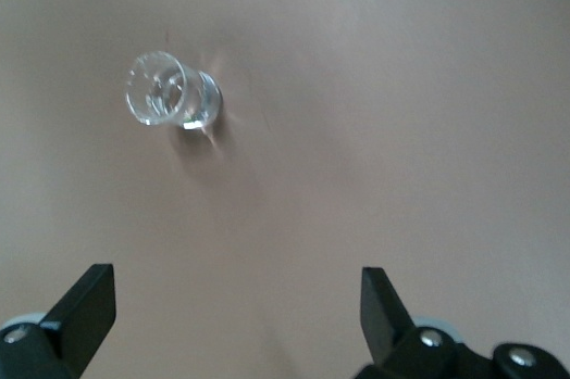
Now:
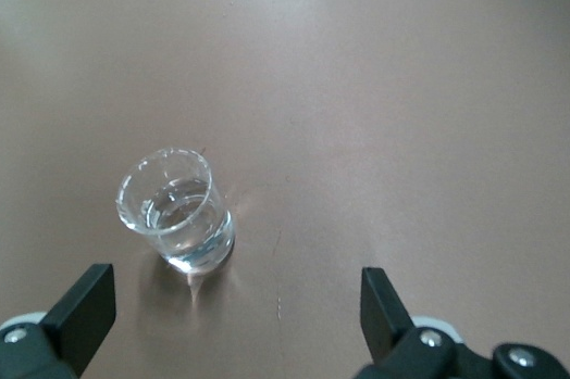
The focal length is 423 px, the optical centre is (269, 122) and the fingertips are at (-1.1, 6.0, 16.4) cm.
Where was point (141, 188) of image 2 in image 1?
[139, 89]
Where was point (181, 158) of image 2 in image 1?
[154, 61]
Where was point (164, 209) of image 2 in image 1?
[162, 93]
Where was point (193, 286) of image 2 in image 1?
[207, 133]
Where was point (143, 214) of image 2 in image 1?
[150, 106]
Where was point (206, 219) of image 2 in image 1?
[194, 87]
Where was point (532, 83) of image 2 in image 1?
out of view
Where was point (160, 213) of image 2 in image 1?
[161, 97]
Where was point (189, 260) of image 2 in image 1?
[198, 120]
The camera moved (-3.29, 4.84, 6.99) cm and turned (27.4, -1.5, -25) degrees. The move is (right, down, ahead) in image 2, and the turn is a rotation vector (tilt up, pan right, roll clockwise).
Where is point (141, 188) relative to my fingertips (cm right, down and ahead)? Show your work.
Match in image 1: (139, 89)
Lens distortion: small
Without the rotation = (139, 89) rotated by (-27.4, 1.5, 25) degrees = (127, 239)
Disparity in y = 239 - 188 = 51 px
Pixels from centre = 239 - 122 = 117 px
Depth = (focal length * move down - pixels from centre * move ahead) / disparity = (423 * 4.84 - 117 * 6.99) / 51 = (2047.32 - 817.83) / 51 = 1229.49 / 51 = 24.1 cm
Right of the camera = (x - centre x) * depth / focal length = (141 - 269) * 24.1 / 423 = -7.3 cm
Down from the camera = (y - centre y) * depth / focal length = (188 - 122) * 24.1 / 423 = 3.8 cm
From the fingertips = (right, down, depth) - fingertips = (-7.3, 3.8, 24.1) - (-1.1, 6.0, 16.4) = (-6.2, -2.2, 7.7) cm
Between the fingers? no
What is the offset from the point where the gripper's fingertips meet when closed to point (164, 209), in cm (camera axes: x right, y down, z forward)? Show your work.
Match in image 1: (162, 93)
Lens distortion: small
Without the rotation = (162, 93) rotated by (-27.4, 1.5, 25) degrees = (145, 253)
Disparity in y = 253 - 209 = 44 px
Pixels from centre = 253 - 122 = 131 px
Depth = (focal length * move down - pixels from centre * move ahead) / disparity = (423 * 4.84 - 131 * 6.99) / 44 = (2047.32 - 915.69) / 44 = 1131.63 / 44 = 25.7 cm
Right of the camera = (x - centre x) * depth / focal length = (164 - 269) * 25.7 / 423 = -6.4 cm
Down from the camera = (y - centre y) * depth / focal length = (209 - 122) * 25.7 / 423 = 5.3 cm
From the fingertips = (right, down, depth) - fingertips = (-6.4, 5.3, 25.7) - (-1.1, 6.0, 16.4) = (-5.3, -0.7, 9.3) cm
Between the fingers? no
